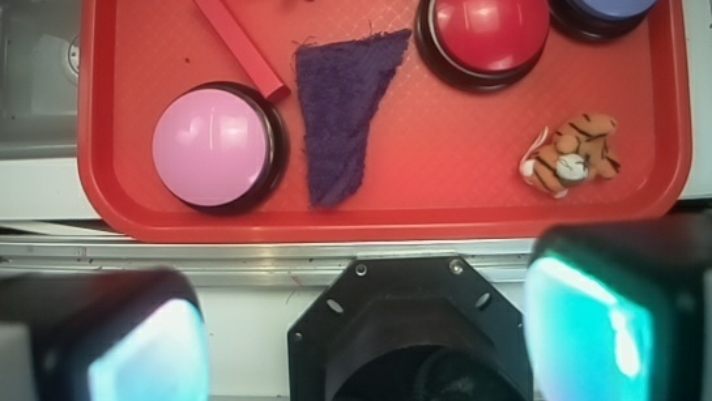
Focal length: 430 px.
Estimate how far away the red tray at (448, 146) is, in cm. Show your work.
Physical span ≈ 40.5 cm
Edge pixels: (82, 32), (682, 32)
Apparent span = 682 - 82 = 600 px
Depth = focal length * physical span / apparent span = 430 * 40.5 / 600 = 29.0 cm
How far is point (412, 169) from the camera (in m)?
0.288
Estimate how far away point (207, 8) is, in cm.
26.7
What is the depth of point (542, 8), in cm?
26.6
